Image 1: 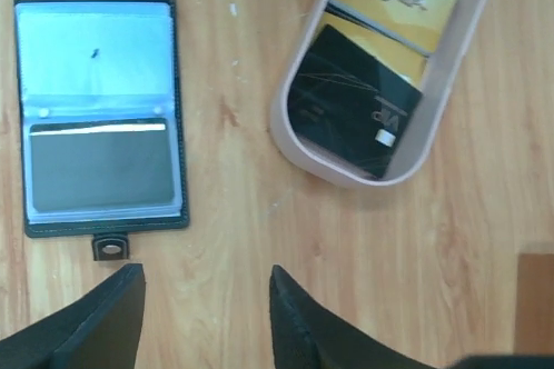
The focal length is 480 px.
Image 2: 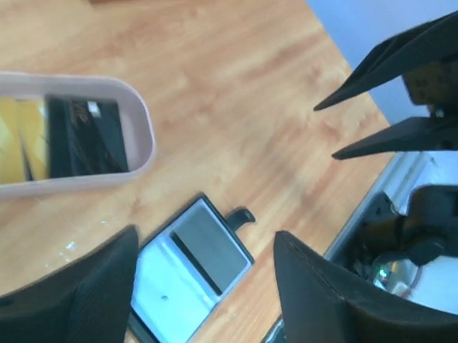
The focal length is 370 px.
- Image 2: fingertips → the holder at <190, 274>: 24 cm.
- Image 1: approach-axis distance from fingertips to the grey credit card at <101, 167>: 13 cm.
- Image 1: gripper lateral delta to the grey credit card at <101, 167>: Left by 7 cm.
